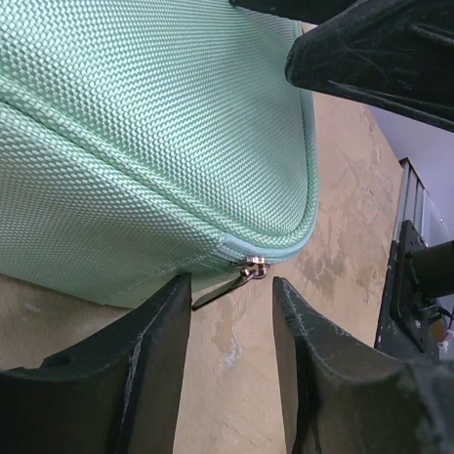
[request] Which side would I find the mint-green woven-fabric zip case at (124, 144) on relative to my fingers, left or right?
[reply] Left
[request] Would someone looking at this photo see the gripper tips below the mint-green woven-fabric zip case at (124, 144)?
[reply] Yes
